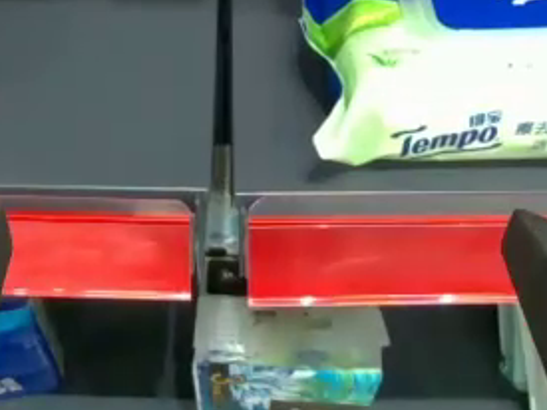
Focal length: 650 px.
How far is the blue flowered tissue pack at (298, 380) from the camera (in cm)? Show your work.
Actual span ≈ 13.0 cm
Opposite edges: (196, 372), (379, 387)
Apparent span = √((379 - 196)² + (387 - 372)²) = 184 px
Distance = focal length · actual span / apparent span = 650 · 13.0 / 184 = 45.9 cm
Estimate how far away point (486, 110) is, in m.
0.243
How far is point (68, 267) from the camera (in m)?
0.272
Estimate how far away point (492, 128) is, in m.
0.248
